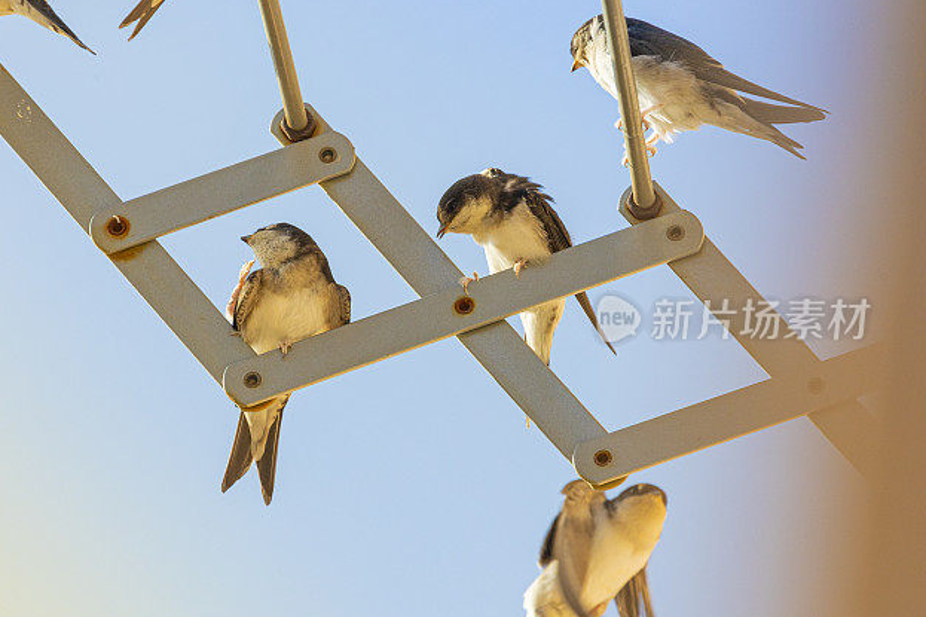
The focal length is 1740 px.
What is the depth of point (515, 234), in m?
0.908
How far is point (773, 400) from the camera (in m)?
0.629
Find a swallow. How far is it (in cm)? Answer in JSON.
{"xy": [280, 327], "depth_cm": 88.2}
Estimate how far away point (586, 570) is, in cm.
78.8
